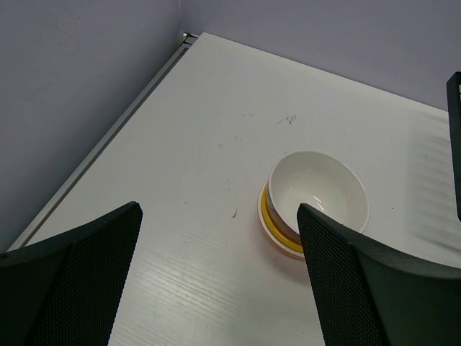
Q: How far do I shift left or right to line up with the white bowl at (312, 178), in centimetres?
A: Right 10.7 centimetres.
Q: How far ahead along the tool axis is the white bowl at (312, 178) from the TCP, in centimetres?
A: 13.7 centimetres.
